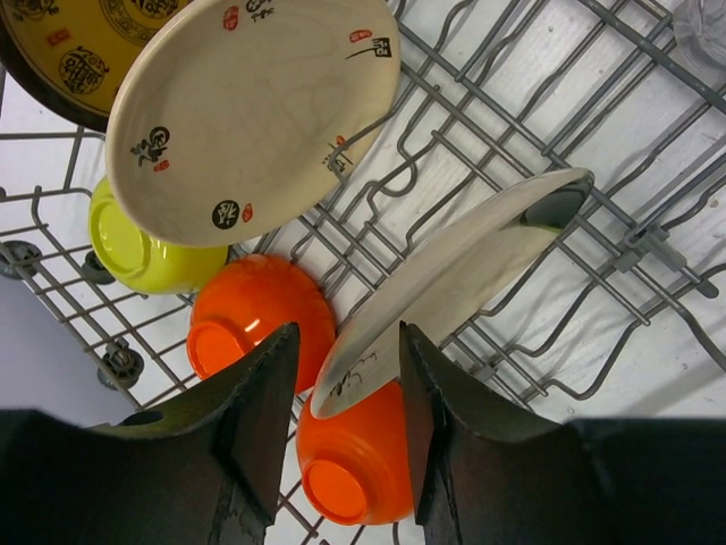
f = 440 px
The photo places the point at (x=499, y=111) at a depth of 224 millimetres.
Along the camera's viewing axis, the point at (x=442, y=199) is 233 millimetres out.
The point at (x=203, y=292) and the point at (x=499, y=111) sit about 219 millimetres from each other.
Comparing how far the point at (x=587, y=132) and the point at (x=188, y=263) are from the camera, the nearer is the point at (x=587, y=132).
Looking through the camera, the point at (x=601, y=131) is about 210 millimetres away.
